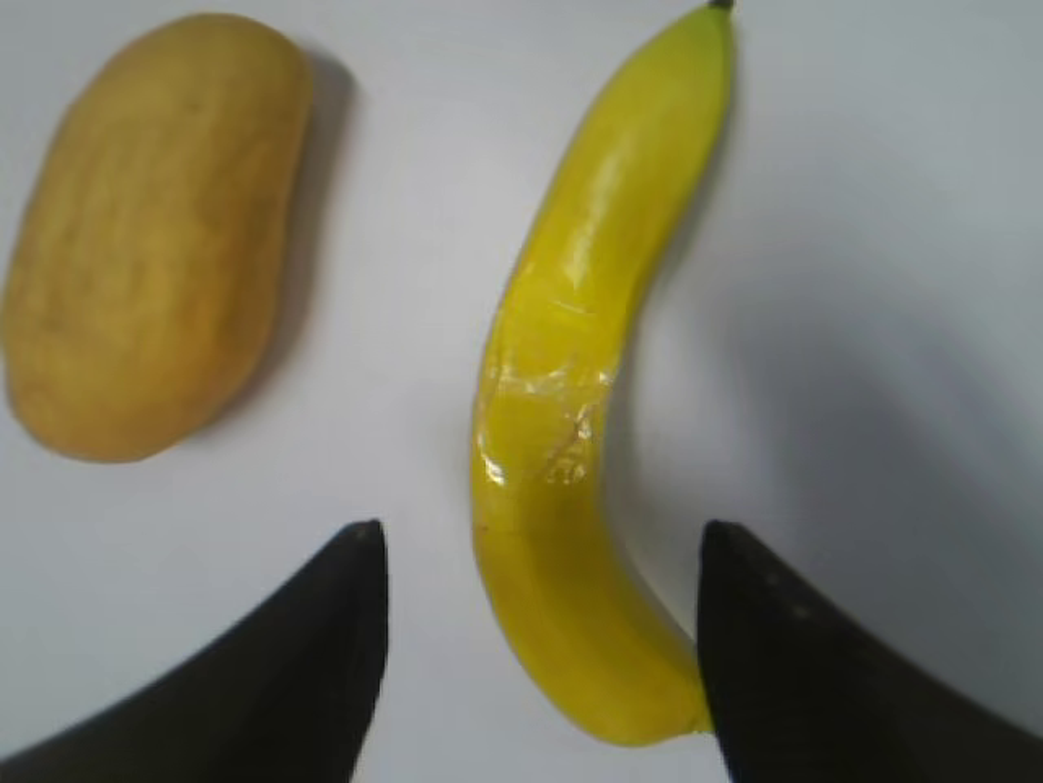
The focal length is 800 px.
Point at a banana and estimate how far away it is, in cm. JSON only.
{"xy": [595, 645], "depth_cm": 18.7}
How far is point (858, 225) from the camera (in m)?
0.204
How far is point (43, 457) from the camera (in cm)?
24.6
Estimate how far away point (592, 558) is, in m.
0.190
